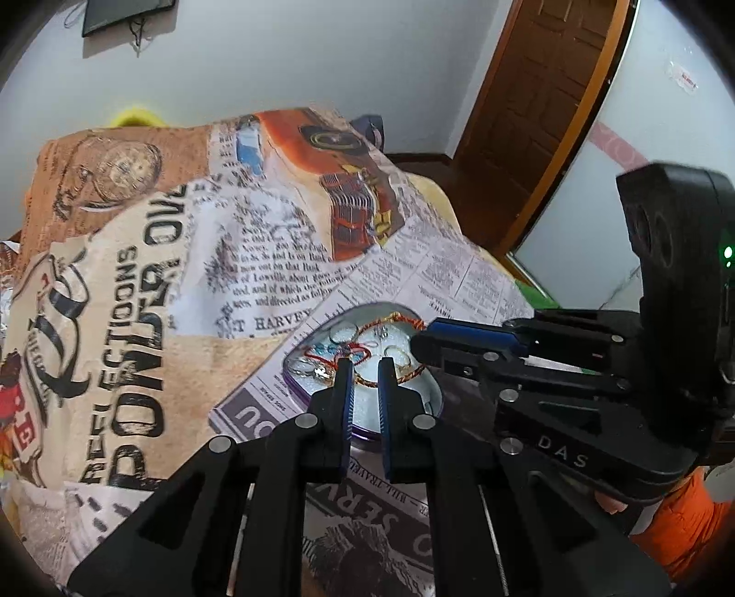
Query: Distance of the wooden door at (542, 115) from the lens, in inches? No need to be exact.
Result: About 48 inches
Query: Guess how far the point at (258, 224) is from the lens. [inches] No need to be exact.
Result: About 10 inches
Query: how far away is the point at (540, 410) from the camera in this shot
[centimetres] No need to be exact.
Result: About 8 centimetres
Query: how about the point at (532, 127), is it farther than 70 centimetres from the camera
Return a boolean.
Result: True
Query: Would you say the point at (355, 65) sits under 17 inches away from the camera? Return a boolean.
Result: False
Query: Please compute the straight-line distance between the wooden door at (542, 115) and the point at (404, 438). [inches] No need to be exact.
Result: About 76 inches
